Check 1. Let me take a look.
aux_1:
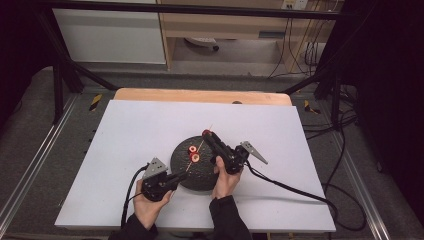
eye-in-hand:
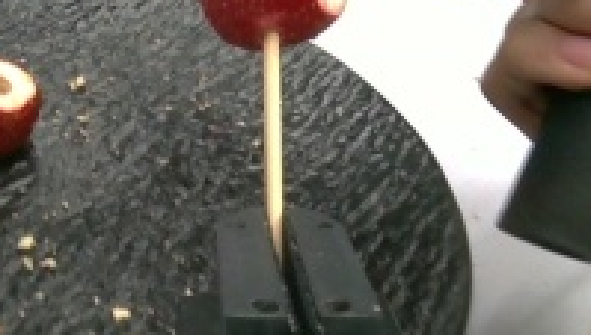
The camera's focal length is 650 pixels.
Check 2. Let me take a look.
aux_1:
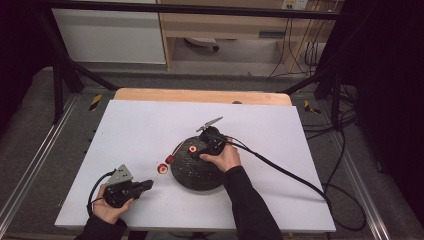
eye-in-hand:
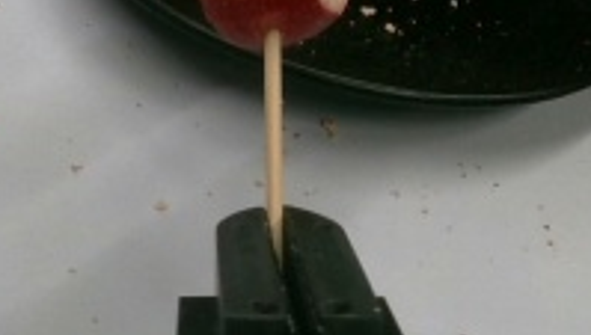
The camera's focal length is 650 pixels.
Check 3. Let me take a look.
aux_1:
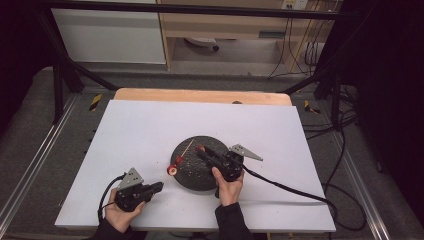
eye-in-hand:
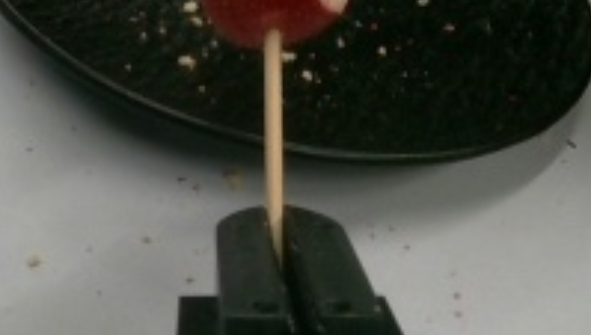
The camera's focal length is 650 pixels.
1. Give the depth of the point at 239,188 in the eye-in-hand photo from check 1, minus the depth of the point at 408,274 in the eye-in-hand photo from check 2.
0.059 m
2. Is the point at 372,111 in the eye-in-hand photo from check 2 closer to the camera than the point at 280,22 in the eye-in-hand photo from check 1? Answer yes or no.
no
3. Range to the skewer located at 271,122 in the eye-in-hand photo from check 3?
0.104 m
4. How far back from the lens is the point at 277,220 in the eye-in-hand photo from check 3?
0.105 m
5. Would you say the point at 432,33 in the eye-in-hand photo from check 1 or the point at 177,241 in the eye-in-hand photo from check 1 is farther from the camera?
the point at 432,33 in the eye-in-hand photo from check 1
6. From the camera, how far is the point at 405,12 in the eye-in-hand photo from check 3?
0.231 m
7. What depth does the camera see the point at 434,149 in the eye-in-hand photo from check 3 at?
0.165 m
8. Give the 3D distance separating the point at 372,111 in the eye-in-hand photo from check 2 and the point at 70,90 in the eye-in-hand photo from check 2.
0.087 m
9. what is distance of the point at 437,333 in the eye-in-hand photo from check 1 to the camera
0.186 m
